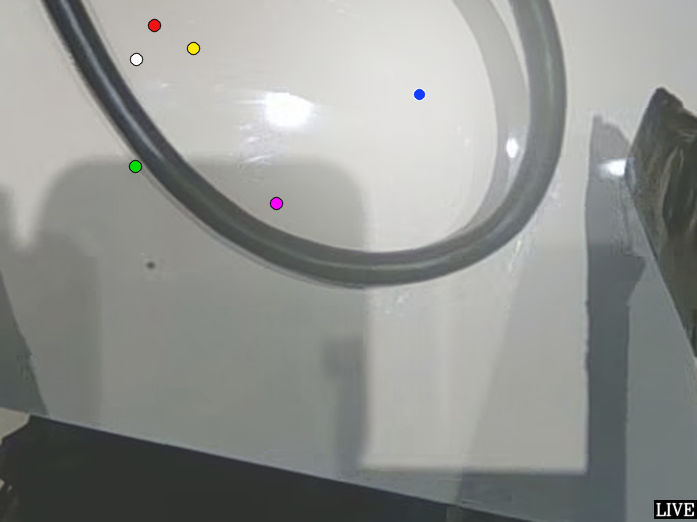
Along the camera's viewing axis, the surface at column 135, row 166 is 0.128m out.
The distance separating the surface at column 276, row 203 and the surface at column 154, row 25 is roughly 0.029m.
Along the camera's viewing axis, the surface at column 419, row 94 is 0.135m out.
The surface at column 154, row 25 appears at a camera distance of 0.129m.
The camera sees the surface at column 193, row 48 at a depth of 0.130m.
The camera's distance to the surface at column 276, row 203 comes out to 0.131m.
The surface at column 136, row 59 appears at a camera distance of 0.129m.
